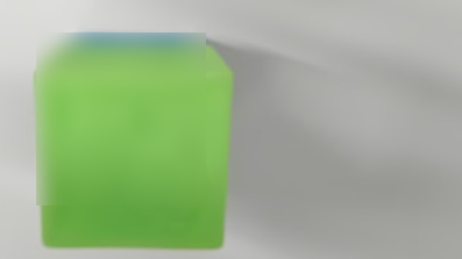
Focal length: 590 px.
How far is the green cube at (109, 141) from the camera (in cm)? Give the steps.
True size ≈ 5.3 cm
Edge pixels: (37, 141), (228, 141)
Size in pixels = 228 - 37 = 191 px
Distance from the camera = focal length * true size / size in pixels = 590 * 5.3 / 191 = 16.4 cm
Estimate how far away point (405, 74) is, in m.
0.259
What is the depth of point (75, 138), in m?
0.162
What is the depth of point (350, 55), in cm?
25.7
